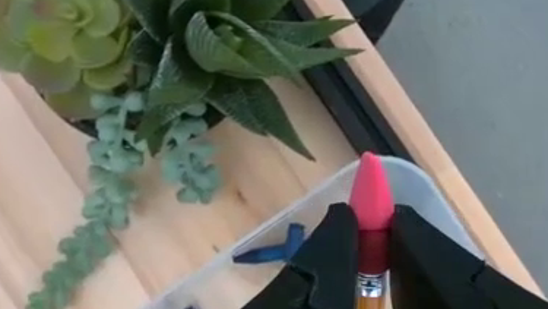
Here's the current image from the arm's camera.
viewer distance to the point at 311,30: 170 mm
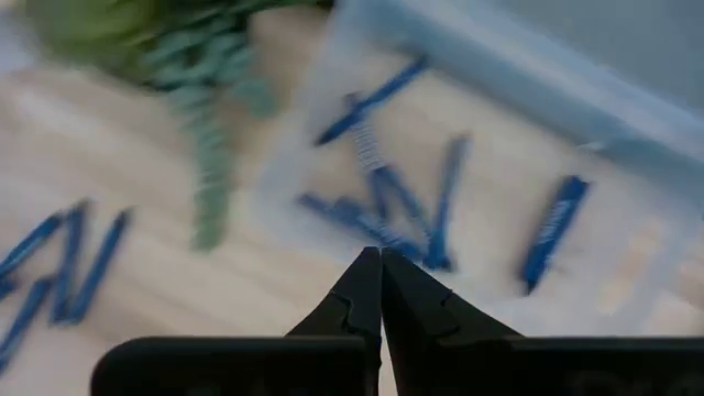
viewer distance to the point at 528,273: 247 mm
